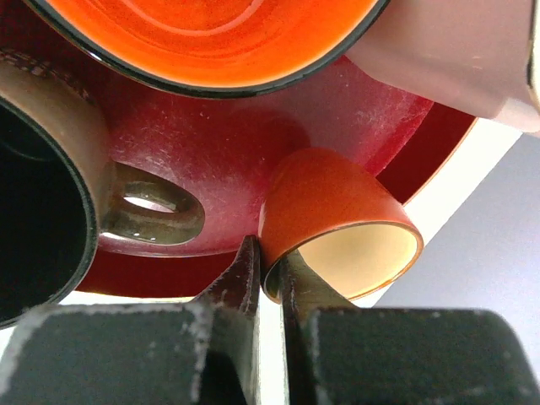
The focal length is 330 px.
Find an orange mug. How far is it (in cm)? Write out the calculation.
Location: (326, 210)
Endpoints: (260, 225), (410, 221)
Span in the image = √((410 − 260)² + (225 − 221)²) = 150 px
Real span ≈ 5.7 cm
Depth = focal length × real span / span in the image = 330 × 5.7 / 150 = 12.5 cm
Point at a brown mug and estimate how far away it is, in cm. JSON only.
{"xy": [49, 238], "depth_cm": 9.8}
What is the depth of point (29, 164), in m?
0.133
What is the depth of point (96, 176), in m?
0.079
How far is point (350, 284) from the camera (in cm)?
15.4
